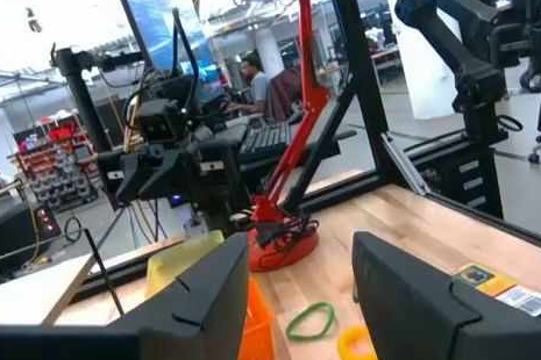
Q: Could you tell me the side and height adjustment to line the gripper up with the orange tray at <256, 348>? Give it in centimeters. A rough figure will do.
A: Left by 2 cm, down by 24 cm.
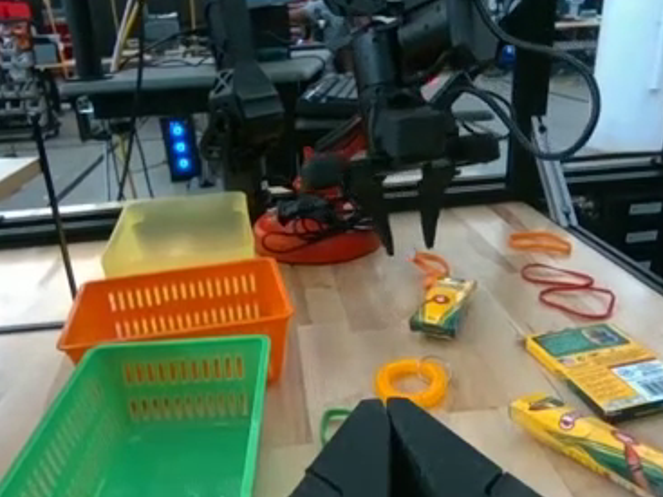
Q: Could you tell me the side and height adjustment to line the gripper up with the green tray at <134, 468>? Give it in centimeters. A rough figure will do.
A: Left by 13 cm, down by 15 cm.
